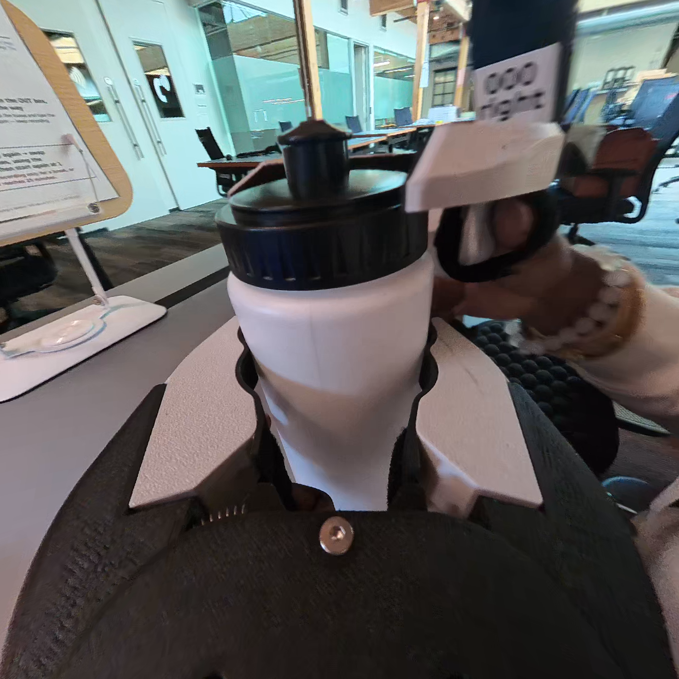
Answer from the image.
Q1. Who is nearer to the camera, the surface at [616, 297] or the surface at [166, 98]?
A1. The surface at [616, 297].

Q2. farther from camera: the surface at [593, 247] or the surface at [38, 3]?
A2. The surface at [38, 3].

Q3. Report the point-to-point distance between the surface at [486, 562] and the surface at [358, 461]. Give it in mm.
A3. 68 mm.

Q4. Give me the range from the camera to the surface at [358, 461]. Give it in mm.
A4. 111 mm.

Q5. In terms of distance to the camera, which is greater: the surface at [607, 48] or the surface at [486, 562]?
A5. The surface at [607, 48].

